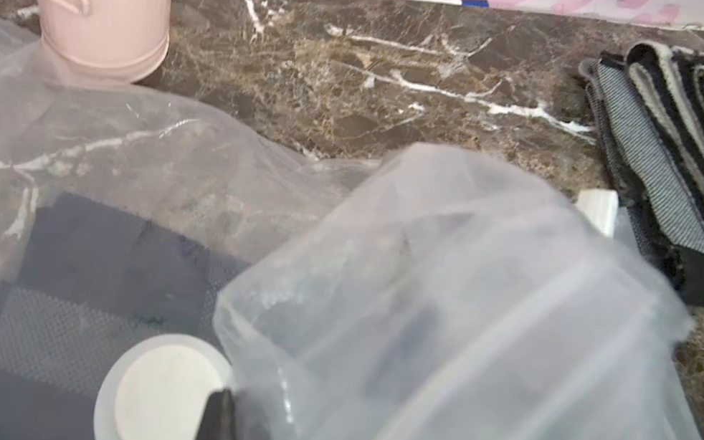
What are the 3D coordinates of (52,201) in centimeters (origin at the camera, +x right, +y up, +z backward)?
(-17.5, 0.9, -25.3)

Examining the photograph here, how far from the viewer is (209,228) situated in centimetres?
28.7

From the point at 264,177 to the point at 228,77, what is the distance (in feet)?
0.28

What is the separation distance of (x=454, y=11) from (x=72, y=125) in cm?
36.4

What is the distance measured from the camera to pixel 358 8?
1.401 ft

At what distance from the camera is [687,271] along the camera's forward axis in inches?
15.17

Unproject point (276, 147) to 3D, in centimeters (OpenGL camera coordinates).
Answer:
(-5.4, 4.7, -33.0)

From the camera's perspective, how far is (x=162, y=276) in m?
0.26

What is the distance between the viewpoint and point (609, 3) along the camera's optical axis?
583mm

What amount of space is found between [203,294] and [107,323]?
0.05 m

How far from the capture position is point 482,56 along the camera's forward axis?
459mm

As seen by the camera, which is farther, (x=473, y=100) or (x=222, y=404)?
(x=473, y=100)

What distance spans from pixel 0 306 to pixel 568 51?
517 millimetres

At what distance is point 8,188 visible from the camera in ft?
0.81

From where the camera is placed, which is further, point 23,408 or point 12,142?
point 12,142

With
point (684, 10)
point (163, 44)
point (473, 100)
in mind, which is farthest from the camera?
point (684, 10)

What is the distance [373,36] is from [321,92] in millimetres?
87

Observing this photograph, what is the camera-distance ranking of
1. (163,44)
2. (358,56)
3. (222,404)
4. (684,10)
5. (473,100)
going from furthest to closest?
1. (684,10)
2. (473,100)
3. (358,56)
4. (163,44)
5. (222,404)

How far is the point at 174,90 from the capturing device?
318mm

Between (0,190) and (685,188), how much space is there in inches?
18.74

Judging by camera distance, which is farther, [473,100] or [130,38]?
[473,100]

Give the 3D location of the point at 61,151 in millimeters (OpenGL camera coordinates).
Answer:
(-181, 38, -267)

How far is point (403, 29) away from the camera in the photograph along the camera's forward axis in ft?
1.44
